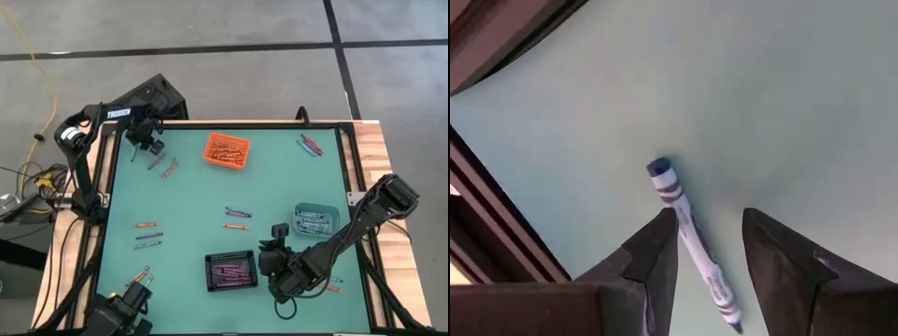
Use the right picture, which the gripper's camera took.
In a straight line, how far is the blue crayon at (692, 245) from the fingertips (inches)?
roughly 0.5 inches
